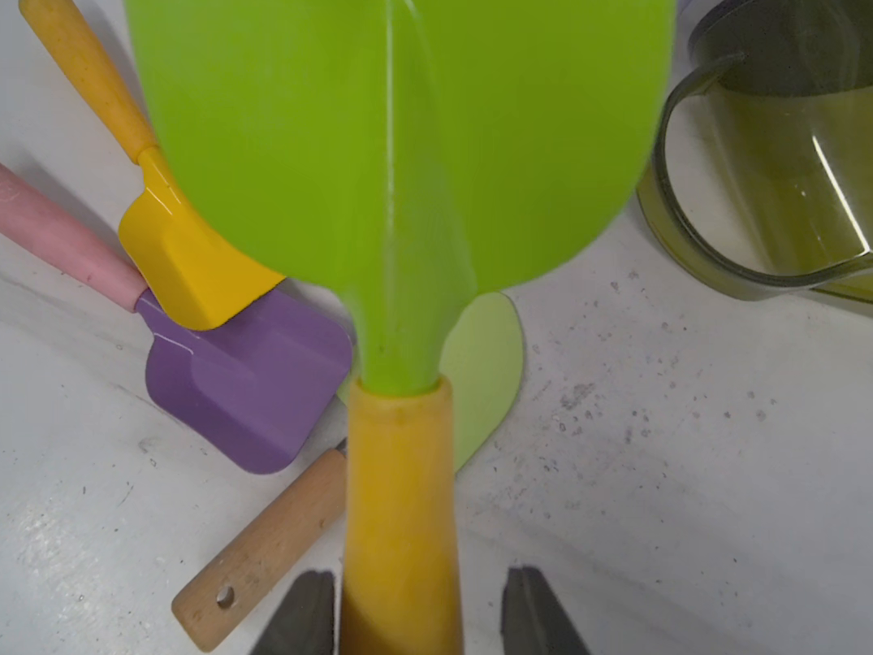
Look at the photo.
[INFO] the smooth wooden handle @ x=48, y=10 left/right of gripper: Left.
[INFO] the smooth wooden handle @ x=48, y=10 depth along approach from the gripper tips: 25 centimeters.
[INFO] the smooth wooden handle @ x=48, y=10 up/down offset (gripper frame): Up by 8 centimeters.
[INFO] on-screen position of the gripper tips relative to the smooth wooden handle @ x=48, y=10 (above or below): Below.
